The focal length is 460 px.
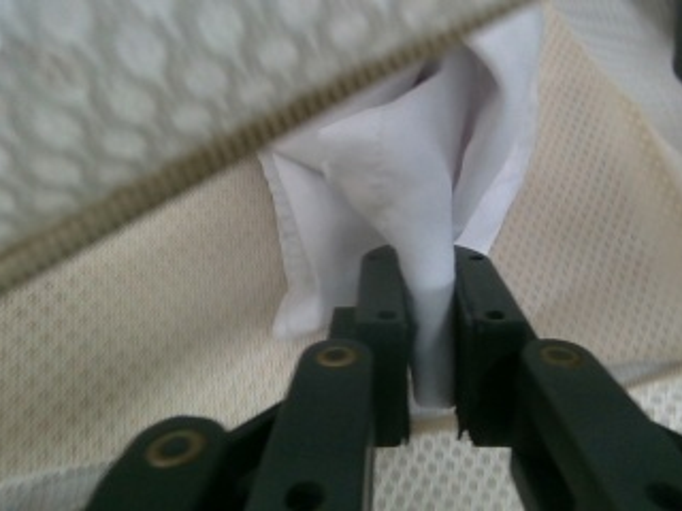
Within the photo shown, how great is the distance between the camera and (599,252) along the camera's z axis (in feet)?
0.50

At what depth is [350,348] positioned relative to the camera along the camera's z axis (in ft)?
0.23

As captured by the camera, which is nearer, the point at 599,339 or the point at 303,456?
the point at 303,456

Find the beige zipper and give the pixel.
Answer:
(214,160)

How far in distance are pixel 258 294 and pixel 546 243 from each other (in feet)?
0.32

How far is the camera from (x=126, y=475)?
51 mm

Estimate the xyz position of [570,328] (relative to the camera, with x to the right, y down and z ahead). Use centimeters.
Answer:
(7.4, 2.4, 14.4)

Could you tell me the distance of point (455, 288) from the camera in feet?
0.28

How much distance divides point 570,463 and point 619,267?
12.2 cm

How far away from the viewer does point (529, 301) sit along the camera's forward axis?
5.82 inches

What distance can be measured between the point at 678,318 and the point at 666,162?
0.06 metres

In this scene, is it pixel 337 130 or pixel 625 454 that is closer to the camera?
pixel 625 454

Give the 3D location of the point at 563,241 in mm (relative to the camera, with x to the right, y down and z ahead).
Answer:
(77, -5, 155)

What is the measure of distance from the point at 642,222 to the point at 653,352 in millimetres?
46

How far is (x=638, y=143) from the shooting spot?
163mm

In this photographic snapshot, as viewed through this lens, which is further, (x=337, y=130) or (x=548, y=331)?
(x=548, y=331)

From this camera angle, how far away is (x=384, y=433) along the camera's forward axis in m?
0.08

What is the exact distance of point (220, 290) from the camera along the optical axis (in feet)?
0.49
